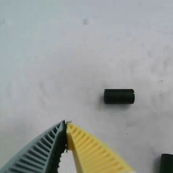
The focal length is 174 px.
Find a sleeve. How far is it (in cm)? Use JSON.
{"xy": [118, 96], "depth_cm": 21.6}
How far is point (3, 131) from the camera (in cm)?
23.4
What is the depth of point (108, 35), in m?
0.281
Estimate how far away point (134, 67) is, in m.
0.250
